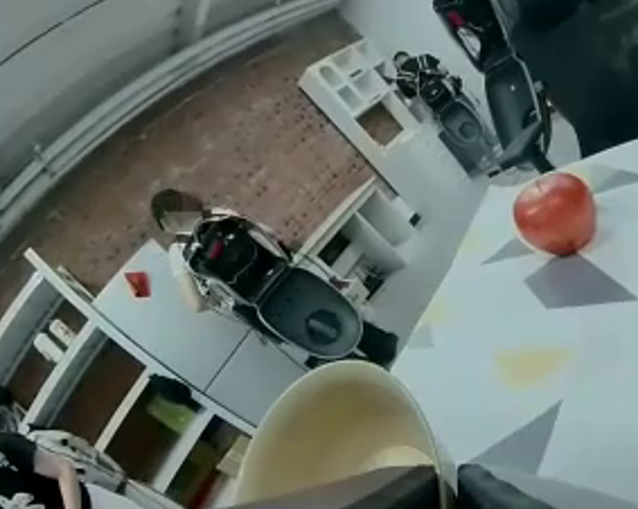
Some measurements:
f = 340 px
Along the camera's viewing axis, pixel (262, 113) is 11 feet out.
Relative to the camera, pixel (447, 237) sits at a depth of 9 feet.
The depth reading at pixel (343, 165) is 12 feet.
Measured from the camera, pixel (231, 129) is 11 feet away.
